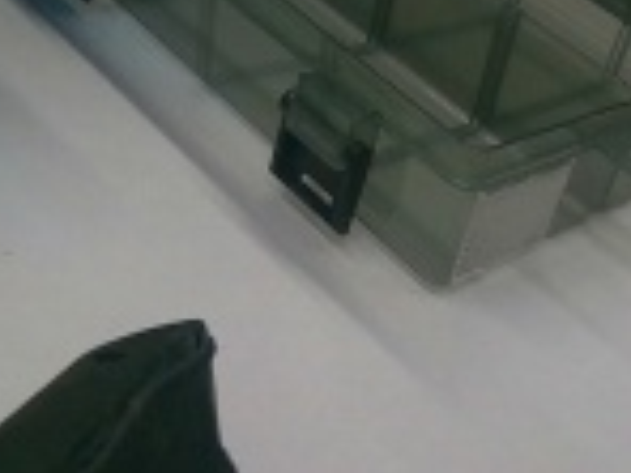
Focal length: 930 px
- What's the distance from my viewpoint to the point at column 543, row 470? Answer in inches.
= 7.1
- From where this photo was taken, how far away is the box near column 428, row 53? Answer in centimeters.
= 28.2
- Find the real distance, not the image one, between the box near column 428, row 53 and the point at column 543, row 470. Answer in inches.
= 5.7
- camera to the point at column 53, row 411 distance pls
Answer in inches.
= 3.1
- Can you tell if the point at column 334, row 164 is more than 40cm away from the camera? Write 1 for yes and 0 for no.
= 0
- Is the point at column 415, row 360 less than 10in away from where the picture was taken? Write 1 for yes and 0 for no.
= 1
